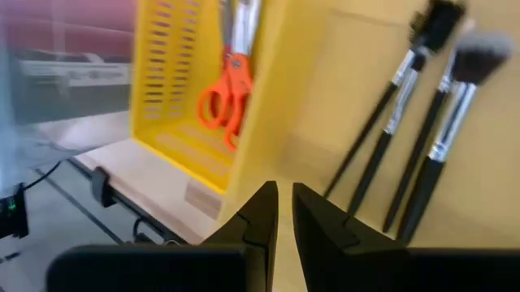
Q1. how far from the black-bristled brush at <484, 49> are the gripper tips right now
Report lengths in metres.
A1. 0.129 metres

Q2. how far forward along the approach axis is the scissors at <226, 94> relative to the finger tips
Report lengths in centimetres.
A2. 12.0 centimetres

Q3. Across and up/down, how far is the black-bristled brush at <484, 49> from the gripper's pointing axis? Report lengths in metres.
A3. 0.105 metres to the right and 0.056 metres up

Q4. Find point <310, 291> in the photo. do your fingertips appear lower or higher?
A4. higher

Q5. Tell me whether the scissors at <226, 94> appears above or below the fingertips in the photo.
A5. above

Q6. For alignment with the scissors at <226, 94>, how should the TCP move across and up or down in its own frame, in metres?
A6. 0.038 metres to the left and 0.021 metres up

